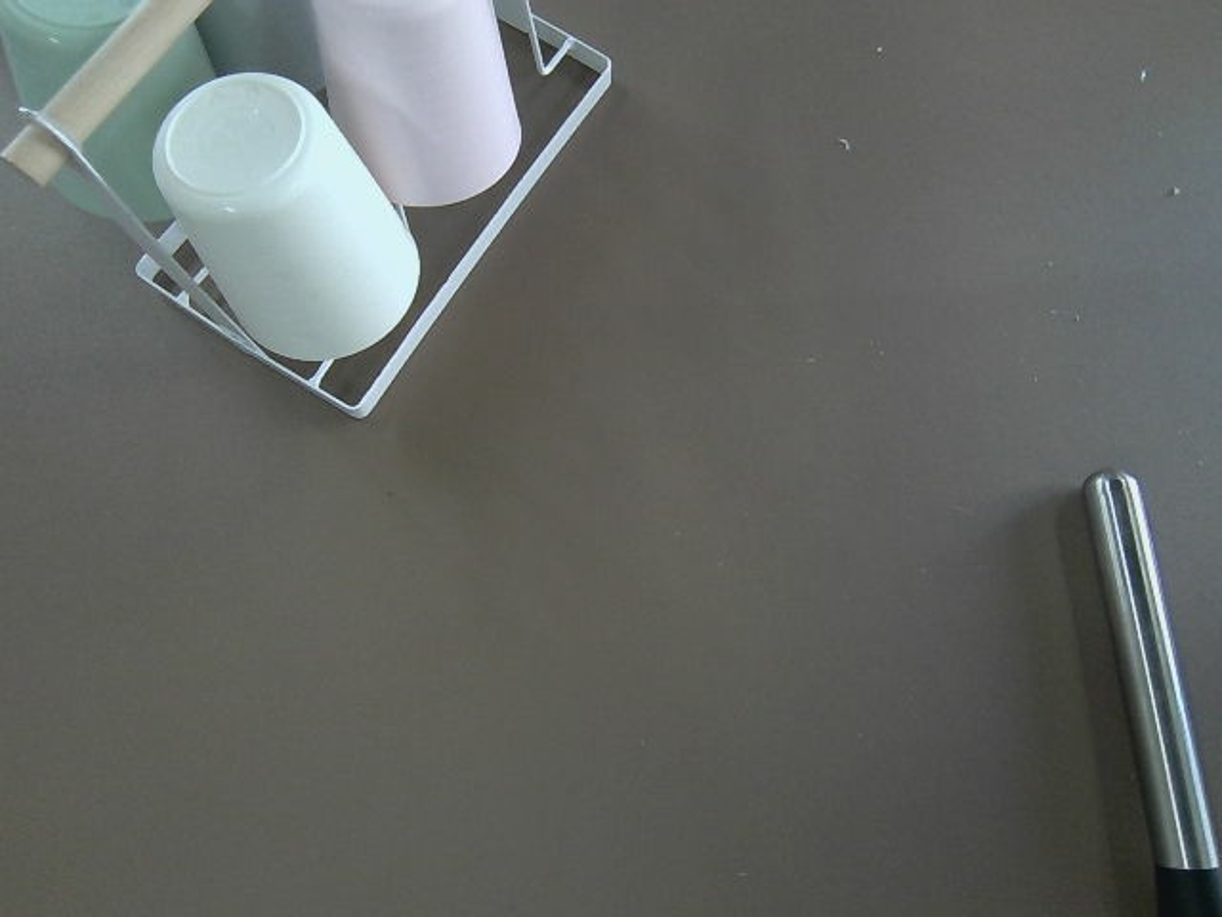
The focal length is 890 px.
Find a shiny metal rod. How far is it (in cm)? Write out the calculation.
Position in the image: (1177, 807)
Endpoints: (1109, 473), (1188, 868)
Size in pixels = √((1188 - 1109)² + (868 - 473)²) = 403 px
Actual size ≈ 17.2 cm
Distance = focal length · actual size / size in pixels = 890 · 17.2 / 403 = 38.0 cm
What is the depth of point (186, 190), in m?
0.28
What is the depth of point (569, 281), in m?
0.45
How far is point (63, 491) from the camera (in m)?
0.41
